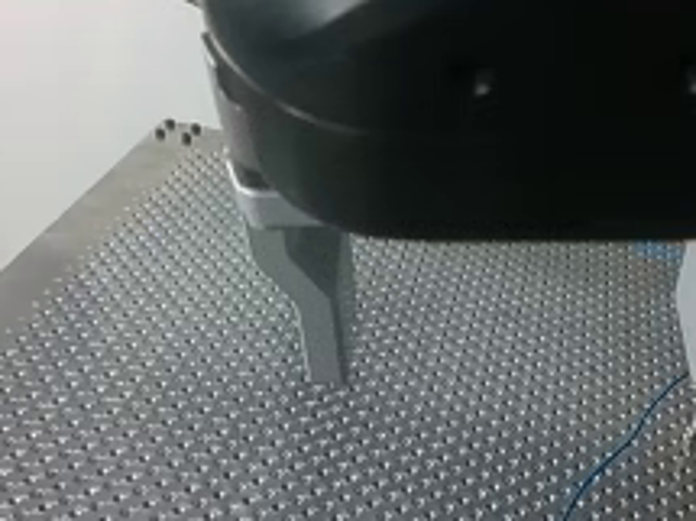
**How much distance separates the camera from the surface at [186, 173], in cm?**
106.5

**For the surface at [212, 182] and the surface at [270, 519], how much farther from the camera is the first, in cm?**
41.0

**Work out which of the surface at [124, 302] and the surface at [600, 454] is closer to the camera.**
surface at [600, 454]

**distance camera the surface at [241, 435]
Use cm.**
70.9

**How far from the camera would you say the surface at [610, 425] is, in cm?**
74.7

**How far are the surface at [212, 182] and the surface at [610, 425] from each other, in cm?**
50.4

